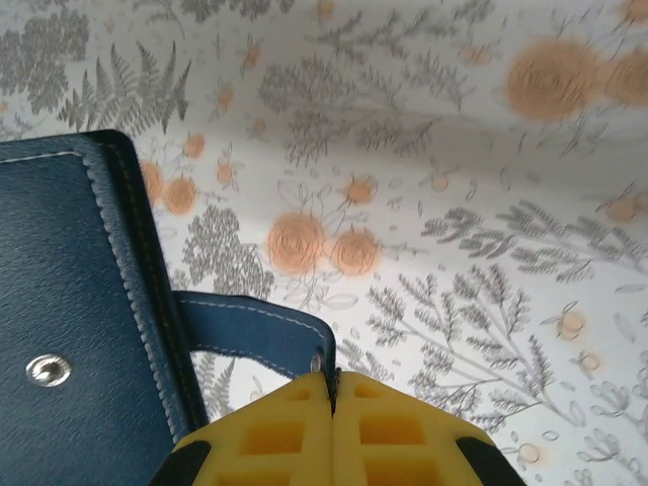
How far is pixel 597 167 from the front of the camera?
0.652 ft

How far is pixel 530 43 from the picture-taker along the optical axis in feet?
0.712

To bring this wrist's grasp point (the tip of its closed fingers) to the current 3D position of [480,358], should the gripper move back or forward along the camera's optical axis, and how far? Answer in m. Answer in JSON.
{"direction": "forward", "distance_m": 0.117}

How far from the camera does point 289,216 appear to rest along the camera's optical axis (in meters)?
0.263

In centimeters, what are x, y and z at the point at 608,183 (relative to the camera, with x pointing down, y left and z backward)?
(-3.0, -14.1, -19.6)

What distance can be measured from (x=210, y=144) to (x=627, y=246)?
267 millimetres

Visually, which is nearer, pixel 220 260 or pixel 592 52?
pixel 592 52

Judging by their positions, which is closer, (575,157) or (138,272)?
(138,272)

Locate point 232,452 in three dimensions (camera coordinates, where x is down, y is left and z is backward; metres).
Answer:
(0.032, 0.015, -0.060)

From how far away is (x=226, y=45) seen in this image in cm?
29.9

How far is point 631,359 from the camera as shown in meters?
0.185

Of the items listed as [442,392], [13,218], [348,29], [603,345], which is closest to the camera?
[13,218]

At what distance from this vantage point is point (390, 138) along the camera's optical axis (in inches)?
9.53

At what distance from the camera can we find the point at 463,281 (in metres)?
0.217

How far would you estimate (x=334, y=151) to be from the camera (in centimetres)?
25.5

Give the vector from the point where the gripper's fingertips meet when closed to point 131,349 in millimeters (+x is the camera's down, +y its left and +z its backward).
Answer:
(-10, 49, -2)

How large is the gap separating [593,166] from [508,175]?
0.040m

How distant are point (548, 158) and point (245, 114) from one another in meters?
0.198

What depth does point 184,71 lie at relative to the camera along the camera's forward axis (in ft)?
1.027

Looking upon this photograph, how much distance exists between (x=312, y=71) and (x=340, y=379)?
235mm

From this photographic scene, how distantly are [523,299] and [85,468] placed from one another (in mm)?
198

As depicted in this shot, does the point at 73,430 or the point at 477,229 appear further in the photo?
the point at 477,229

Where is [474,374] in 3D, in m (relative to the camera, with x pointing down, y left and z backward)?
(0.070, -0.079, -0.210)

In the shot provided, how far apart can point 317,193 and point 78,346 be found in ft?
0.597

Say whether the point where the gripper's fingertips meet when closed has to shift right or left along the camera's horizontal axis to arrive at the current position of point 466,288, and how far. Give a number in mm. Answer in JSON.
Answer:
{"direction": "right", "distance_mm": 75}

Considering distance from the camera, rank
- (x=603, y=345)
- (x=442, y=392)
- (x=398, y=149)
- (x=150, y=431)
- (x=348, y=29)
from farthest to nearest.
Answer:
(x=348, y=29), (x=398, y=149), (x=442, y=392), (x=603, y=345), (x=150, y=431)

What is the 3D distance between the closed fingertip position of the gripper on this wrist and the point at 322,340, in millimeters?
12
